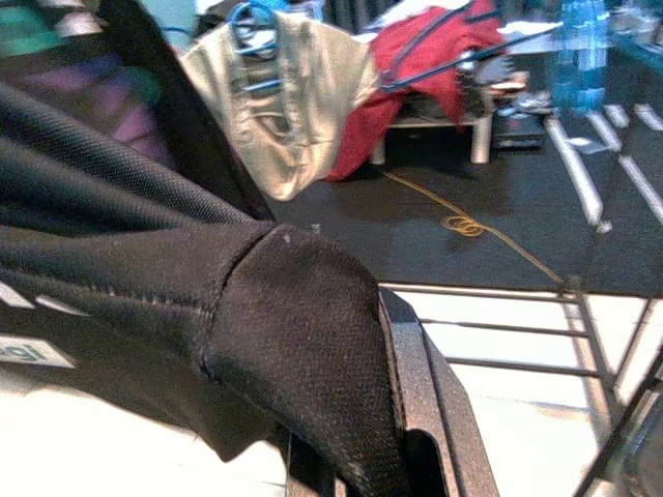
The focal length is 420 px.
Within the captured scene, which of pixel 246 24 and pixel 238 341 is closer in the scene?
pixel 238 341

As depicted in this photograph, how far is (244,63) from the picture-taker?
661mm

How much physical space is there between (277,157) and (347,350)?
0.69 metres

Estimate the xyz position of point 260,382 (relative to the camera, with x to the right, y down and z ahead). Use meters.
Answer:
(-0.012, 0.023, 0.068)

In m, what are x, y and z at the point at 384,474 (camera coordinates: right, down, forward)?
(0.008, 0.036, 0.064)

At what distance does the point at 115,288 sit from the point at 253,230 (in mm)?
32

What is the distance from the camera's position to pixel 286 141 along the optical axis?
0.74 meters

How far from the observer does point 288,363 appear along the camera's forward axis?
0.07m

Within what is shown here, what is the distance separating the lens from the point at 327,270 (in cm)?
8.6

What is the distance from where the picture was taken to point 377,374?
6.9cm

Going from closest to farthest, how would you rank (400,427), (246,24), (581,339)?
(400,427) → (246,24) → (581,339)

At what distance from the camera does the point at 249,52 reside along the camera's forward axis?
0.65 m

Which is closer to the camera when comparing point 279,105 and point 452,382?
point 452,382

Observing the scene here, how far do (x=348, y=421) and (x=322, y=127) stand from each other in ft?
2.45

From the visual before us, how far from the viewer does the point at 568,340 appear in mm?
953

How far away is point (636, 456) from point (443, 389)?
59.0 centimetres

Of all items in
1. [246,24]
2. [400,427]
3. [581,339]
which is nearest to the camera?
[400,427]

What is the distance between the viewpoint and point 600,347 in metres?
0.93

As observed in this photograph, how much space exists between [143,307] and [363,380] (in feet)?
0.15

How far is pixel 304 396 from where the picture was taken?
0.07m

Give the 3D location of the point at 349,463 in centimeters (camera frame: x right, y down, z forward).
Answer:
(0.3, 3.4, 6.4)

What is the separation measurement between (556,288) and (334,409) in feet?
4.01

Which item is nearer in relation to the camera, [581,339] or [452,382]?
[452,382]
